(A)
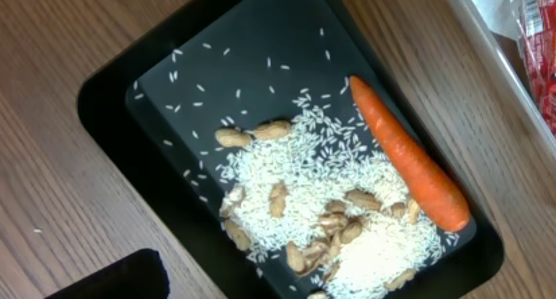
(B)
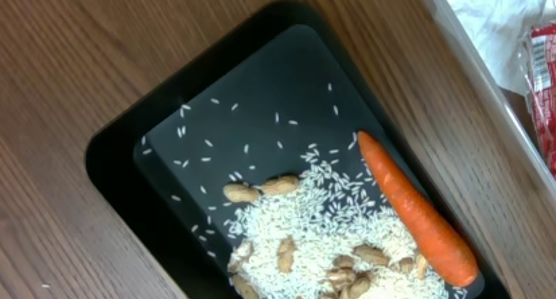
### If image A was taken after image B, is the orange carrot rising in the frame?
yes

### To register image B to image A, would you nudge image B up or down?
up

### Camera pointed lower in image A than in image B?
yes

